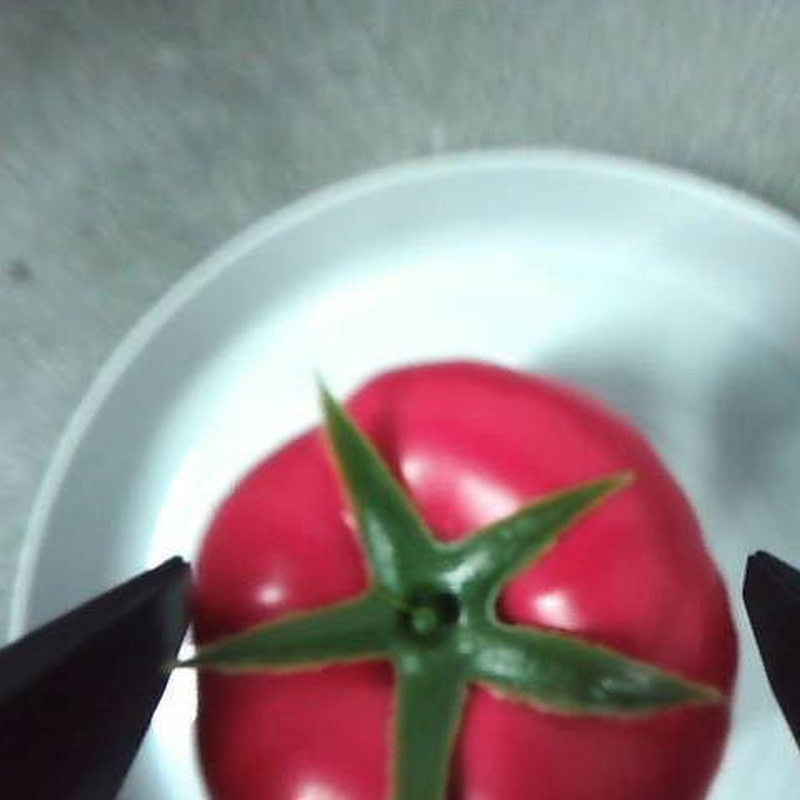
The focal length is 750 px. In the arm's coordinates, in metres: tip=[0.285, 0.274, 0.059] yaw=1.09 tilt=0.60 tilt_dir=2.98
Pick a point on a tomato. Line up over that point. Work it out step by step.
Tomato: pixel (455, 584)
Where the gripper would land: (474, 578)
Error right in the image: about 0.005 m, after correcting for the viewing angle (in raw pixels, the point is left of the landing spot)
Error up in the image: about 0.001 m
Image right, in the arm's axes = (cos(yaw), sin(yaw)) = (cos(1.09), sin(1.09)) = (0.462, 0.887)
Image up, in the arm's axes = (-sin(yaw), cos(yaw)) = (-0.887, 0.462)
Move = error right * image right + error up * image up = 0.005 * (0.462, 0.887) + 0.001 * (-0.887, 0.462) = (0.001, 0.005) m
Target = tip + move = (0.285, 0.274) + (0.001, 0.005) = (0.286, 0.279) m
Length of the move = sqrt(0.001^2 + 0.005^2) = 0.005 m
Lined up before the move (within 0.02 m)? 0.005 < 0.02, so yes
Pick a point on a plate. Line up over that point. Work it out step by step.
Plate: pixel (589, 250)
Where the gripper would land: (474, 578)
Error right in the image: about 0.019 m
Error up in the image: about 0.064 m
Image right, in the arm's axes = (cos(yaw), sin(yaw)) = (cos(1.09), sin(1.09)) = (0.462, 0.887)
Image up, in the arm's axes = (-sin(yaw), cos(yaw)) = (-0.887, 0.462)
Move = error right * image right + error up * image up = 0.019 * (0.462, 0.887) + 0.064 * (-0.887, 0.462) = (-0.048, 0.046) m
Target = tip + move = (0.285, 0.274) + (-0.048, 0.046) = (0.237, 0.320) m
Length of the move = sqrt((-0.048)^2 + 0.046^2) = 0.066 m
Lined up before the move (within 0.02 m)? 0.066 >= 0.02, so no
